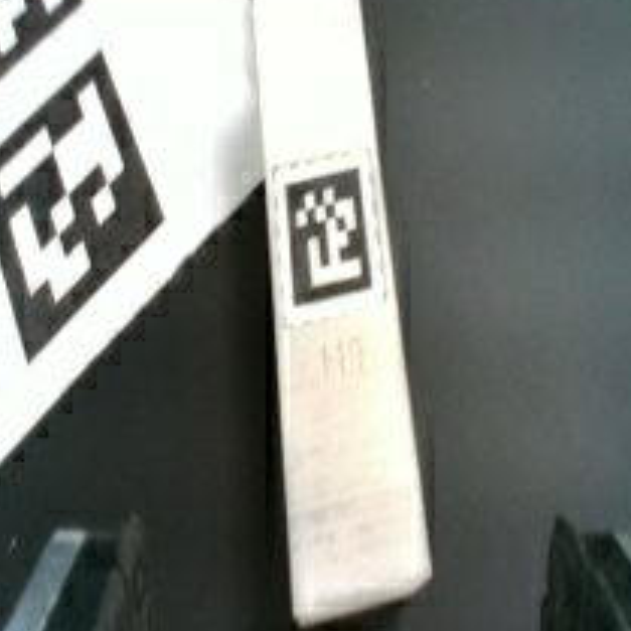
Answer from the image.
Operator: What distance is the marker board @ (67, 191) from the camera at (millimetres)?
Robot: 160 millimetres
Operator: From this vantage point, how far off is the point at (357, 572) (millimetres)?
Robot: 103 millimetres
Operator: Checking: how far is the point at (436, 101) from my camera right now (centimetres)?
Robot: 16.4 centimetres
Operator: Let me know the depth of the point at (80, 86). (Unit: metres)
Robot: 0.168 metres
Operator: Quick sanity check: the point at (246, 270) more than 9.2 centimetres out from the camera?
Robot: yes
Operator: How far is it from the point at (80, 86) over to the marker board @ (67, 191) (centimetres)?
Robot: 2.4 centimetres
